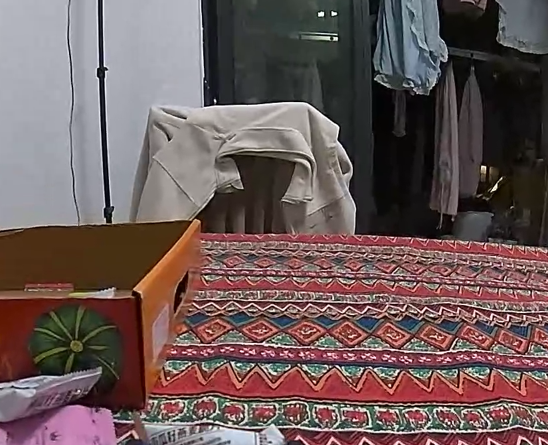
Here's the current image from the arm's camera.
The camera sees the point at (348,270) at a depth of 55.5 centimetres.
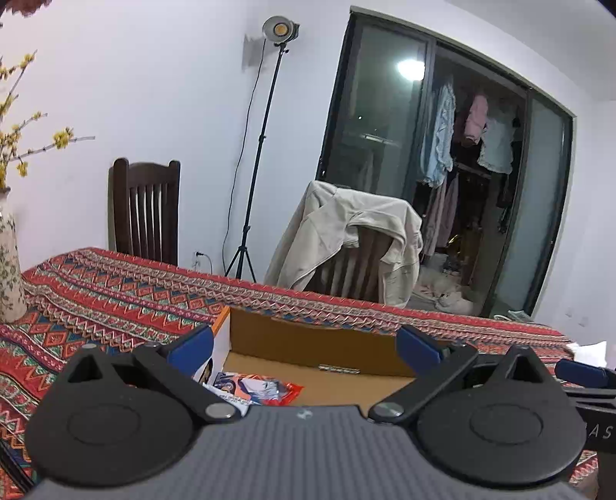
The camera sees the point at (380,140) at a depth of 188.9 centimetres.
